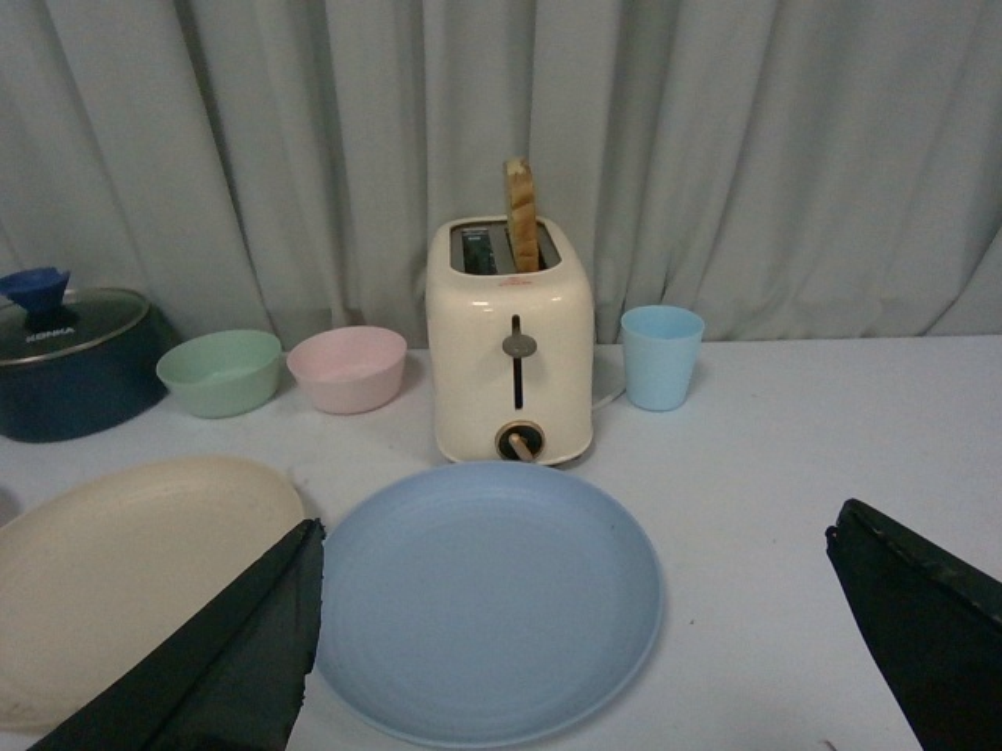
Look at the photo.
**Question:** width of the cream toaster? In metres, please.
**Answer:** 0.124

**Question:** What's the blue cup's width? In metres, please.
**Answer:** 0.063

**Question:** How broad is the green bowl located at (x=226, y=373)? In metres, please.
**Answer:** 0.113

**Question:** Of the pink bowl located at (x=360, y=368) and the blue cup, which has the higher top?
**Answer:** blue cup

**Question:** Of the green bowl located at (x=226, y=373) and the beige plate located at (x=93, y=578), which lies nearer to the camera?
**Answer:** beige plate

